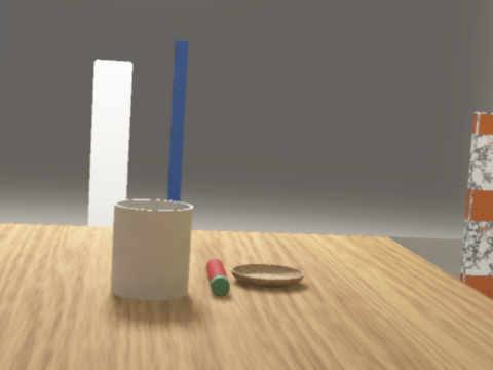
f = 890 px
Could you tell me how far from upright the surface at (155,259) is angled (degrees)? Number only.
0

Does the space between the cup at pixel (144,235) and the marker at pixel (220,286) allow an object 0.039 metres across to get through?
No.

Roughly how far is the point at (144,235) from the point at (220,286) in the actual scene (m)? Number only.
0.090

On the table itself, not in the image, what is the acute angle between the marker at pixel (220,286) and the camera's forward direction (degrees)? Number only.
6

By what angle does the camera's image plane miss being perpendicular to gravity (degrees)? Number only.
84

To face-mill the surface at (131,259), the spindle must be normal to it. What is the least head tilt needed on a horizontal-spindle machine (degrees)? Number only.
0

